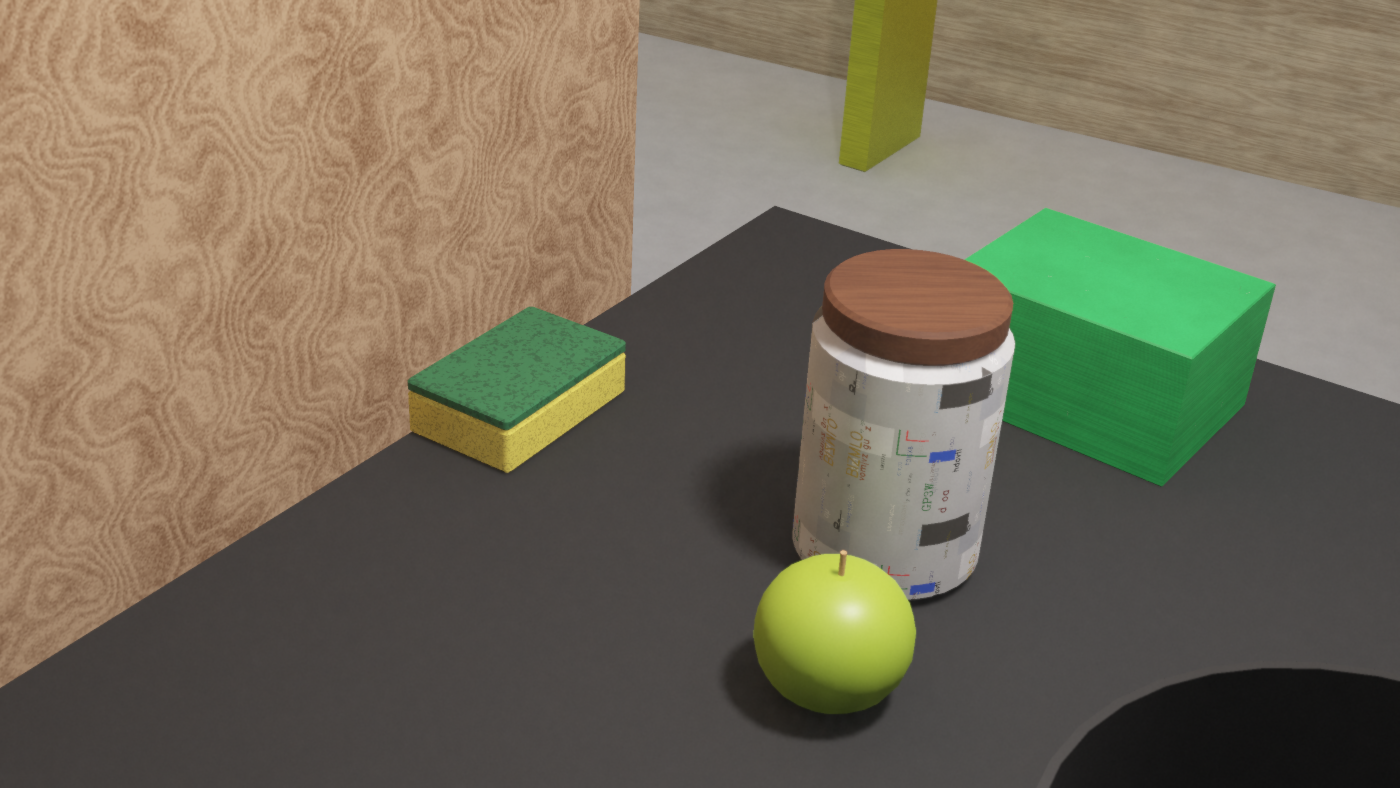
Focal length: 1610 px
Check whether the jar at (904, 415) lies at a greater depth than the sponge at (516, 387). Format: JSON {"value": false}
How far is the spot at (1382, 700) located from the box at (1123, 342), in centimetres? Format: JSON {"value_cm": 29.1}
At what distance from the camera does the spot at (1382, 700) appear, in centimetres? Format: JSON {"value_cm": 48.5}
